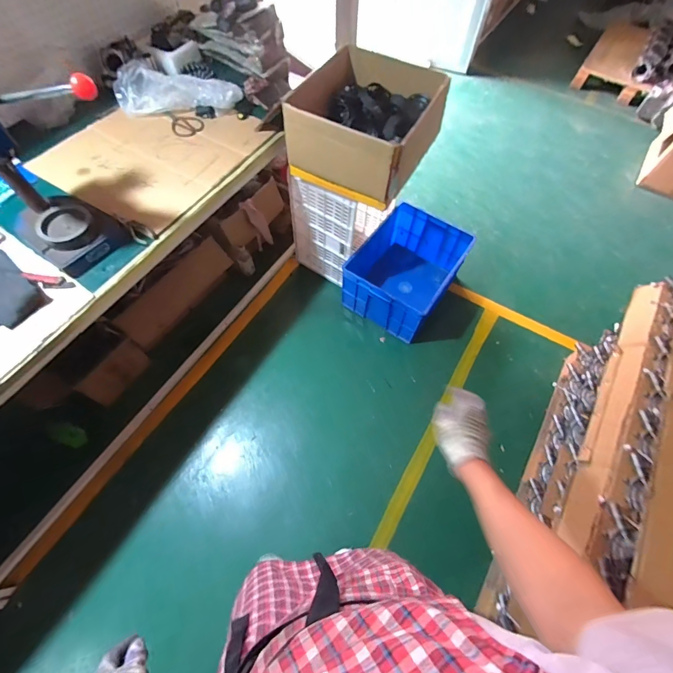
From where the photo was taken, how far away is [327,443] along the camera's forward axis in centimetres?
141.5

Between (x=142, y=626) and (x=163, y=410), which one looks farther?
(x=163, y=410)

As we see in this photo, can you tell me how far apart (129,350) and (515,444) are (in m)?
1.601

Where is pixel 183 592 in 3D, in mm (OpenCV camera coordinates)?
(-515, 866, 1180)

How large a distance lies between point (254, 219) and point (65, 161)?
27.81 inches

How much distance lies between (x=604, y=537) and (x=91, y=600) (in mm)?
1576

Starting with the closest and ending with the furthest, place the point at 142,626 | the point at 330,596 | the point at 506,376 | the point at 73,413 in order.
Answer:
the point at 330,596
the point at 142,626
the point at 73,413
the point at 506,376

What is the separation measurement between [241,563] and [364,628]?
3.904 feet

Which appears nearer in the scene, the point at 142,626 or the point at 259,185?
the point at 142,626

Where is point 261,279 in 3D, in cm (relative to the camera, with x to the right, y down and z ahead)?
(-37.1, -28.3, 174.4)

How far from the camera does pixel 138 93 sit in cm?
124.2

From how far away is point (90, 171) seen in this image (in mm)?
1117

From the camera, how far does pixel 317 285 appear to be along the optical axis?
1.757 metres

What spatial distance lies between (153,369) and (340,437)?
0.905 metres

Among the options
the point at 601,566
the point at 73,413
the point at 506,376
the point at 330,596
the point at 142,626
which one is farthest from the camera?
the point at 506,376

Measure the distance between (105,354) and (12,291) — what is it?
1.519 feet

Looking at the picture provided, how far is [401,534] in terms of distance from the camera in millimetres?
1276

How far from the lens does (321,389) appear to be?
1.524 metres

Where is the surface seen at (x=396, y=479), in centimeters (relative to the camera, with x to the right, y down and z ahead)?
(23.7, 56.1, 134.2)

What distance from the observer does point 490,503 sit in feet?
1.544

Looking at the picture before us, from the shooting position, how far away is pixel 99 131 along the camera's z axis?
1.204 m

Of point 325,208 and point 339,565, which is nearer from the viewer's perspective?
point 339,565

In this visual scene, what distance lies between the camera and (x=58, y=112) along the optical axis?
1.219m
